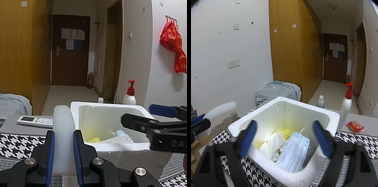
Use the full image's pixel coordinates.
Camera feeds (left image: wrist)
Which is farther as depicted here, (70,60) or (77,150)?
(70,60)

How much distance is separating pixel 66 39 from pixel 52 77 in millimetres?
1141

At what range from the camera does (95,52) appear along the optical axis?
384.5cm

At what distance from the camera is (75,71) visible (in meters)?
3.97

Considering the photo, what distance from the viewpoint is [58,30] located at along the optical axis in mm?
3517

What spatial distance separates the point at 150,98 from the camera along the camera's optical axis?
1.58 m

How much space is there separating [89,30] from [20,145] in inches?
152.06

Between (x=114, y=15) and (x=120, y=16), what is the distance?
441mm

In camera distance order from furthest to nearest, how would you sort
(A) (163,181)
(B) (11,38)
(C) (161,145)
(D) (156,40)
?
(D) (156,40)
(B) (11,38)
(A) (163,181)
(C) (161,145)

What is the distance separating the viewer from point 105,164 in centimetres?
7.6

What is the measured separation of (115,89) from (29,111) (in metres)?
1.68

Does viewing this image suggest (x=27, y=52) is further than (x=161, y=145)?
Yes

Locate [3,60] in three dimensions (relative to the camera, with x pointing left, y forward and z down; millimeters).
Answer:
(918, 1206, -363)

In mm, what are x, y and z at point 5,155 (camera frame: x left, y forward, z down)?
(239, 307, 177)

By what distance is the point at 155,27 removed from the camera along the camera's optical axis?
4.400ft

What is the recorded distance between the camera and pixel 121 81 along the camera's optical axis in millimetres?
2215

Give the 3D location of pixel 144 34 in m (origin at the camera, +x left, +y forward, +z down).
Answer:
(-0.650, 1.522, -0.702)

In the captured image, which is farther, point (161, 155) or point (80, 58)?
point (80, 58)

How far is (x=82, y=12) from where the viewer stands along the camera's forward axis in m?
3.50

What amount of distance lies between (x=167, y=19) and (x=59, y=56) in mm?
3036

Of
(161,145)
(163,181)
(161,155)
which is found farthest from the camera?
(163,181)

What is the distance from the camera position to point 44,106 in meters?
2.48

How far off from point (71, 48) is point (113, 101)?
202.0 cm
